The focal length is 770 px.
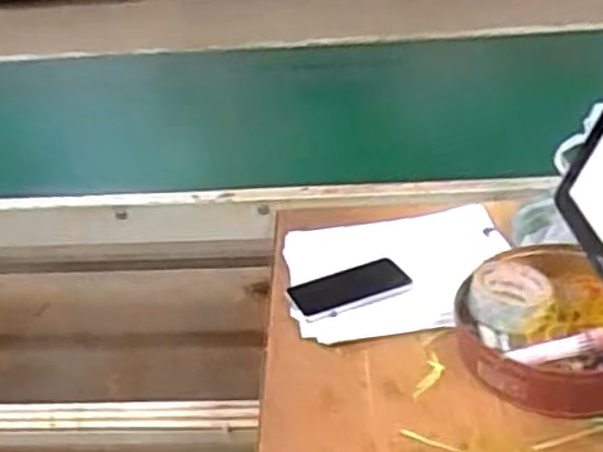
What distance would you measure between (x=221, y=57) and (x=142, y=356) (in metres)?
0.91

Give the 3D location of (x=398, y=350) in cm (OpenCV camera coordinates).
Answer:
(12.1, 15.5, 96.6)

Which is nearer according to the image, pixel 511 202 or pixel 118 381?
pixel 511 202

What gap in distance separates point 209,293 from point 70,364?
468mm

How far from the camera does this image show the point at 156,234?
1.33 m

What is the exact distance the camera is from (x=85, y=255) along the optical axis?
2.17 meters

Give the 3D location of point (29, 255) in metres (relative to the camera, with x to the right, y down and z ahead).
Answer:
(-0.781, 0.085, 2.185)

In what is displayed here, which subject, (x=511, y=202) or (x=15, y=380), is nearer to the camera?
(x=511, y=202)

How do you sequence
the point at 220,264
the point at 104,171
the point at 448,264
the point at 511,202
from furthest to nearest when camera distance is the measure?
the point at 220,264 > the point at 104,171 > the point at 511,202 > the point at 448,264

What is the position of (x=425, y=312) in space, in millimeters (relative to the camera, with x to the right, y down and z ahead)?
(162, 113, 1012)

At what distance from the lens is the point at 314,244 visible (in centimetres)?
114.6

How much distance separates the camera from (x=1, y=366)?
7.255 feet

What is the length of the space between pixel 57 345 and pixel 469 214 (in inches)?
58.96

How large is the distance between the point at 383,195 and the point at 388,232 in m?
0.16

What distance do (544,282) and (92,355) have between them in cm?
159.4

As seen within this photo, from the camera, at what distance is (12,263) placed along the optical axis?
7.330 feet

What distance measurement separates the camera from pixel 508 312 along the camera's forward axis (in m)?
0.94

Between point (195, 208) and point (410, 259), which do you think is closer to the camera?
point (410, 259)

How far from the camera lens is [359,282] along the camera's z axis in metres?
1.06

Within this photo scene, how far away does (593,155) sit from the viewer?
99.1 centimetres

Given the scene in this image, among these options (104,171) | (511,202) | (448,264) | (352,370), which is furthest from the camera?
(104,171)

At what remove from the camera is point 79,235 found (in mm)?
1333

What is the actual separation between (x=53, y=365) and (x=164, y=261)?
17.72 inches
